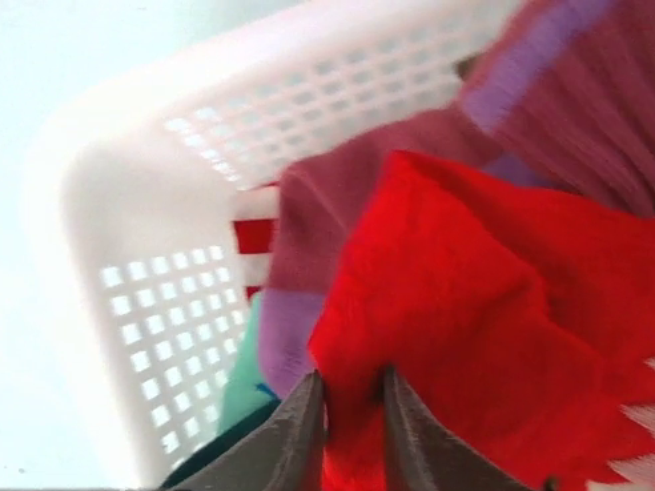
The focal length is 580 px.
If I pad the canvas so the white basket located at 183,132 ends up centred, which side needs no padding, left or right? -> right
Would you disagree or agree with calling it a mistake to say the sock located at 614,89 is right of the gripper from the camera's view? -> disagree
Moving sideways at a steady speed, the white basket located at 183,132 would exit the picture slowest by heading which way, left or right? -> right
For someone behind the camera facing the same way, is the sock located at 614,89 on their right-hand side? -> yes
